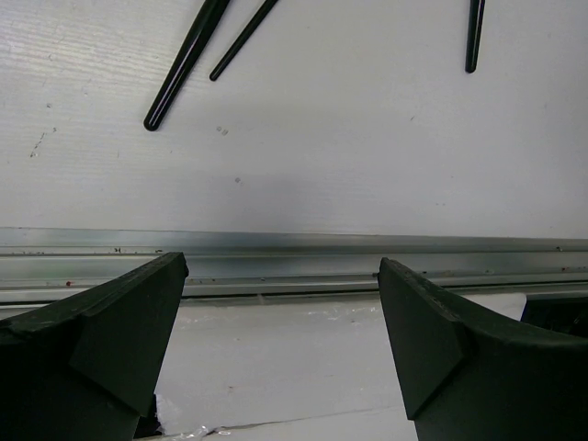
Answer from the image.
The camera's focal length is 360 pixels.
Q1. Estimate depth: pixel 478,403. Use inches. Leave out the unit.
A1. 2.8

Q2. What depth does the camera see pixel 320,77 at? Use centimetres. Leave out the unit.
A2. 28.4

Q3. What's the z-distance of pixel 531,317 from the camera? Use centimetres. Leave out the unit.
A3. 42.6

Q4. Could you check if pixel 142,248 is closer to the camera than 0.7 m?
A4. Yes.

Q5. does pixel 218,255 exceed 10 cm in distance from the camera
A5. Yes.

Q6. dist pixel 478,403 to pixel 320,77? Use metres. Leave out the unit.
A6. 0.261

